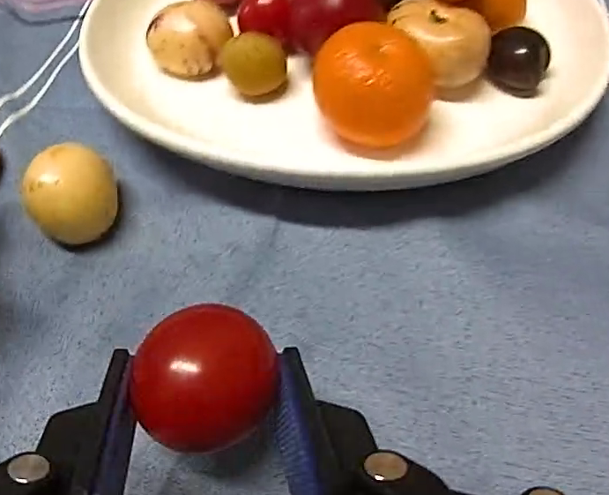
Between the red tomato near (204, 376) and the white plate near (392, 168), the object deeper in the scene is the white plate.
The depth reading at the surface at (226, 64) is 8.6 inches.
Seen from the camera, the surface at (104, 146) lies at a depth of 8.9 inches.
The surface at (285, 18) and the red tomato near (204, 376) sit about 7.0 inches from each other.
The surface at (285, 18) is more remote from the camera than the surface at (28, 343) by 2.3 inches.
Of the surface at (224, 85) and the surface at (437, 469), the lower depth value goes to the surface at (437, 469).
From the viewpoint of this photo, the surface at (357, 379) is 6.2 inches away.
